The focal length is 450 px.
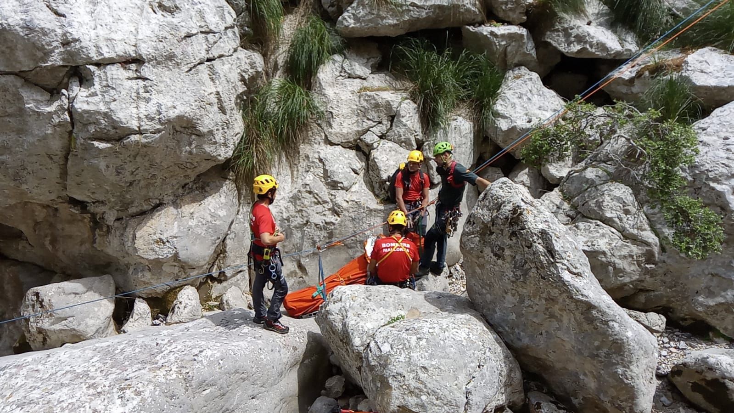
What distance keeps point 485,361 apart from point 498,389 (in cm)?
30

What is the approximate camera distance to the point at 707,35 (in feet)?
26.0

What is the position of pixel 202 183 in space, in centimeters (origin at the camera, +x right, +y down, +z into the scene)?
(-266, -38, 728)

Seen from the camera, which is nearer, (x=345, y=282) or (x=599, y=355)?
(x=599, y=355)

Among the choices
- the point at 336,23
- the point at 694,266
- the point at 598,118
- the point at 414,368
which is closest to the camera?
the point at 414,368

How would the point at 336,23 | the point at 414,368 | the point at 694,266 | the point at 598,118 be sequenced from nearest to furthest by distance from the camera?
the point at 414,368 < the point at 694,266 < the point at 598,118 < the point at 336,23

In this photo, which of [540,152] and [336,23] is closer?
[540,152]

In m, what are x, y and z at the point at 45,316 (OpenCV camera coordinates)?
(-4.47, 1.53, 6.28)

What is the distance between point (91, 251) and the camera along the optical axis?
7133 millimetres

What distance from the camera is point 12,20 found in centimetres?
532

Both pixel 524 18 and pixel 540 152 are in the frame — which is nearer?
pixel 540 152

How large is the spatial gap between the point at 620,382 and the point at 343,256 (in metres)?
4.59

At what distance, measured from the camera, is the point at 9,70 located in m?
5.55

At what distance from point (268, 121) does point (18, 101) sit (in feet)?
11.0

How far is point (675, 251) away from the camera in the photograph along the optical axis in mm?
5754

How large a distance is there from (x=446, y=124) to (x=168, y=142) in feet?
15.1

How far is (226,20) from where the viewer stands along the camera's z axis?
6.93m

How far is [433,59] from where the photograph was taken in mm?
8359

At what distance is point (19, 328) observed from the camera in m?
7.12

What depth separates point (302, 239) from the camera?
767cm

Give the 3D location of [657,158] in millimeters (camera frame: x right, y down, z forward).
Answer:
(3810, -633, 5926)

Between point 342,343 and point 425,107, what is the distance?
498 centimetres

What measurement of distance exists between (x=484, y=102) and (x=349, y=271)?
4.02 meters
